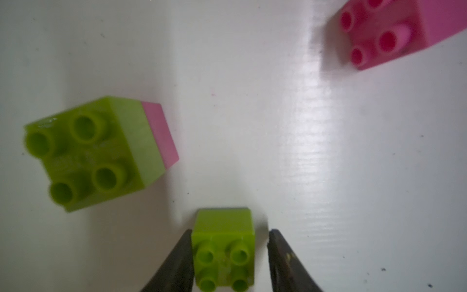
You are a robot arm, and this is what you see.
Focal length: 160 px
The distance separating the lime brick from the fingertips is 1.5 centimetres.
